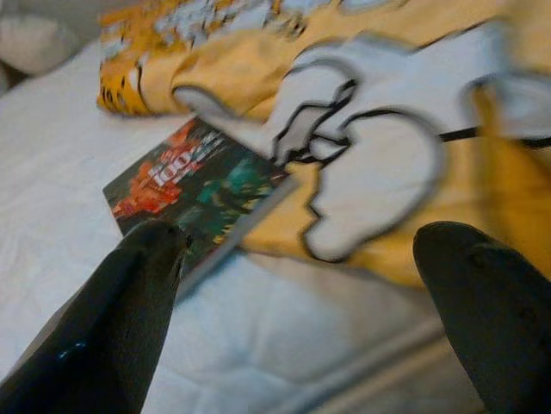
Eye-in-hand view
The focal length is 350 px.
**Question:** Nearer to camera: the point at <190, 329>, or the point at <436, 181>?
**Answer:** point at <436, 181>

**Question:** Depth estimate for the point at <275, 400>, please. (in cm) Roughly is fine.
**Answer:** 23

**Question:** Which is nearer to the camera, would you say: the point at <113, 223> or the point at <237, 213>?
**Answer:** point at <237, 213>

